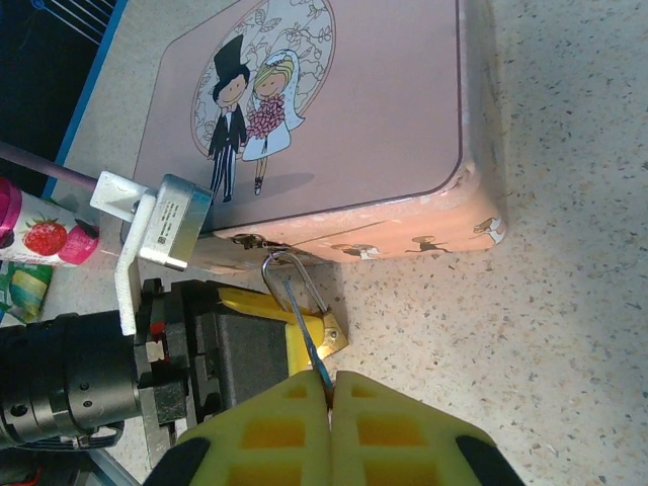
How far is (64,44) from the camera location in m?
0.654

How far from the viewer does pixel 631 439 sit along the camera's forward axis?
0.544 ft

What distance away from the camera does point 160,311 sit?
192 millimetres

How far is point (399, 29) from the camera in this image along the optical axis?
18.4cm

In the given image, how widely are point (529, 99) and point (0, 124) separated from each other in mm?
730

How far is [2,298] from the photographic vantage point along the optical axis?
53.7 cm

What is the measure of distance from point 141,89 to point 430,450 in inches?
23.17

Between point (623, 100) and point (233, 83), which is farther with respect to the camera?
point (233, 83)

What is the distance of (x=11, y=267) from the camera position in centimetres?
52.8

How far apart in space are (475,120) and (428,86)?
0.081 feet

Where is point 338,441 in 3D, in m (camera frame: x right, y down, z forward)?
(0.002, 0.031, 0.063)

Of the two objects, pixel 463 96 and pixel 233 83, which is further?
pixel 233 83

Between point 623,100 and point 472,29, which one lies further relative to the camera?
point 623,100

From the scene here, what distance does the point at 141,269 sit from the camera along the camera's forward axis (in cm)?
40.4

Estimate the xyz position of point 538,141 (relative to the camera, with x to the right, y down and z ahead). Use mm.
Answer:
(119, -59, 221)

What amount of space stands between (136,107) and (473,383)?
520 millimetres

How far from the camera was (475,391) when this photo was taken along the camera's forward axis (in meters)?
0.204
